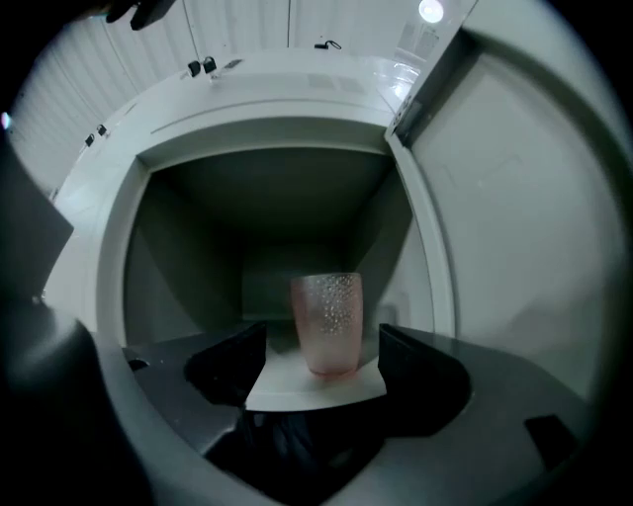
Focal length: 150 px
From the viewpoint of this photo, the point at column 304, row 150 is 12.0 cm away.
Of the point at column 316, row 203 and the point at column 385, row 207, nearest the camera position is the point at column 385, row 207.
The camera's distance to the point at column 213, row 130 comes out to 8.5 cm.
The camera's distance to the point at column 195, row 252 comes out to 21.4 cm.
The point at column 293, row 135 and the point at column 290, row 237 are 29.0 cm apart.
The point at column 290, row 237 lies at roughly 38.1 cm from the camera.
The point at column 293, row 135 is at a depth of 10.2 cm.
